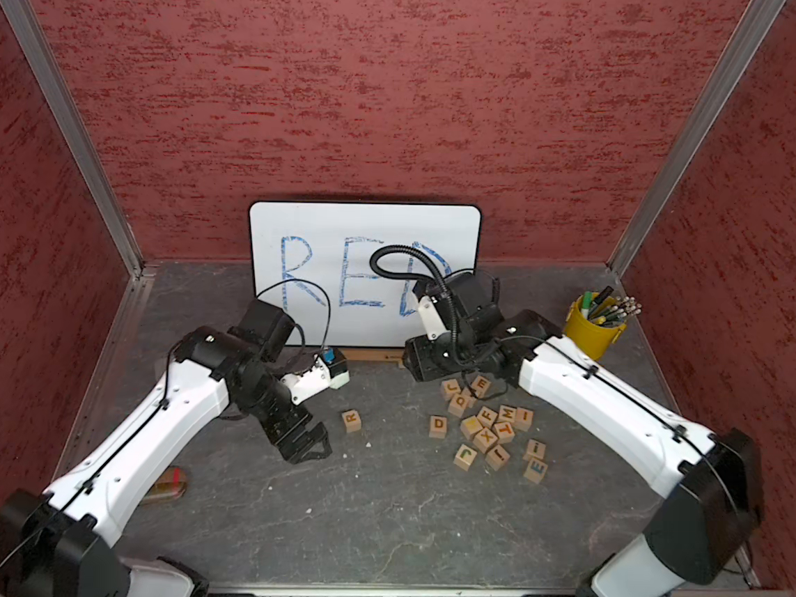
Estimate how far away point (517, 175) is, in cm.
107.1
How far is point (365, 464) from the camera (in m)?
0.92
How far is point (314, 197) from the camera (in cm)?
110.7
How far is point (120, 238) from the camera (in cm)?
118.5
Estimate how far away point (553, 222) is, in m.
1.17
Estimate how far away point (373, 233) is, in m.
0.91
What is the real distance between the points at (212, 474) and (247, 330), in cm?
40.4
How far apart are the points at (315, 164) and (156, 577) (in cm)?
78.4
